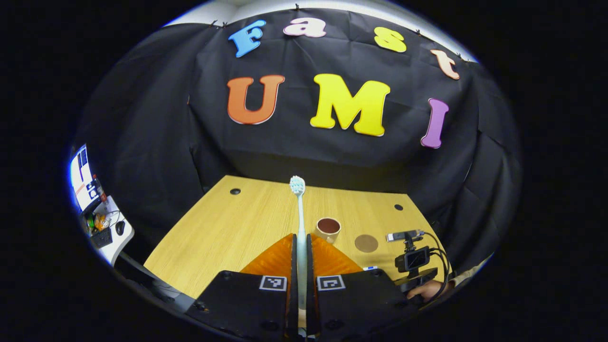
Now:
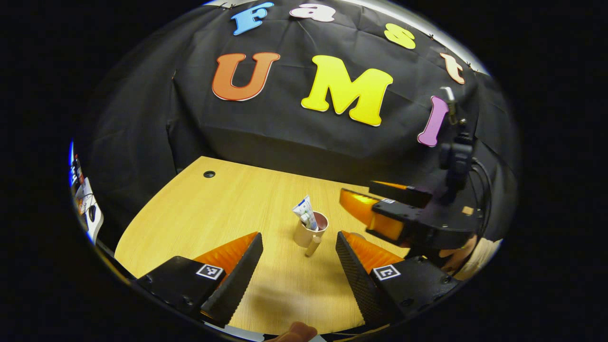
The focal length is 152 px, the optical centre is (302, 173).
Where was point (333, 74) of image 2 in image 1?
[335, 92]
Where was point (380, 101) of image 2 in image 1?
[381, 112]
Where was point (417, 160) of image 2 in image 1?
[425, 161]
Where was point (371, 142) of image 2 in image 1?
[377, 151]
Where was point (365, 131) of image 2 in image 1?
[371, 142]
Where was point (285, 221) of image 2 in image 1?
[304, 227]
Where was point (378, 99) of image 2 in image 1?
[379, 111]
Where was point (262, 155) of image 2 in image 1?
[281, 171]
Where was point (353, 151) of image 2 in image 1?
[362, 161]
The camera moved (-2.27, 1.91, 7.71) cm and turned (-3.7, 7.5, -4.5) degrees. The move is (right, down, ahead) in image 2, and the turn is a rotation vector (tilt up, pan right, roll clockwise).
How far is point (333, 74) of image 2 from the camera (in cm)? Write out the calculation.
Match in image 1: (335, 92)
Lens distortion: too large to triangulate
Depth by eye: about 48.1 cm
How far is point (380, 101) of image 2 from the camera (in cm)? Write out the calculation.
Match in image 1: (381, 112)
Lens distortion: too large to triangulate
Depth by eye: about 50.9 cm
